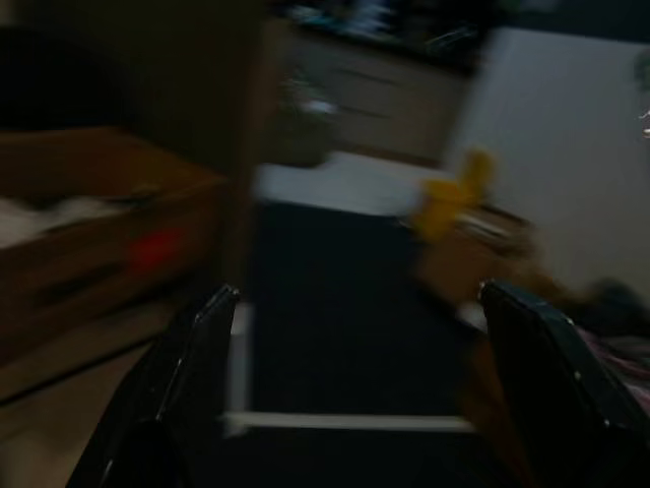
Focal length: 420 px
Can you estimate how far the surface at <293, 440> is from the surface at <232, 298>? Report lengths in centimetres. ~91.7cm
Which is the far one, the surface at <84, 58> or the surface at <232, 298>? My answer is the surface at <84, 58>.
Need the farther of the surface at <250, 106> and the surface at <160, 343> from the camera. The surface at <250, 106>, I'd say.
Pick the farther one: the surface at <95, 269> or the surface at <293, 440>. I think the surface at <293, 440>.
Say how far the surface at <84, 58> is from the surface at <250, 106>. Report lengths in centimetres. Approximately 33.7cm.
